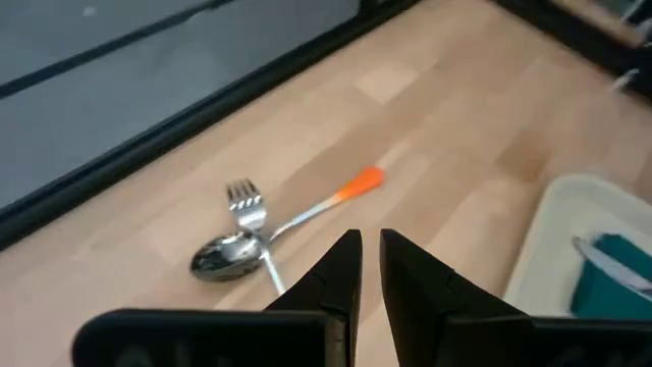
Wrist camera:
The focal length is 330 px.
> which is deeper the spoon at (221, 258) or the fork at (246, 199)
fork
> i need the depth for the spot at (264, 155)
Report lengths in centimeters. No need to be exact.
34
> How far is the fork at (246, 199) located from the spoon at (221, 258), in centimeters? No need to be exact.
7
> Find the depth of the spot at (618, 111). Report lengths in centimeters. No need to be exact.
47
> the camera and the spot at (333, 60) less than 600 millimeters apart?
Yes.
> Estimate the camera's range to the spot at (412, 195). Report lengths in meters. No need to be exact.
0.34
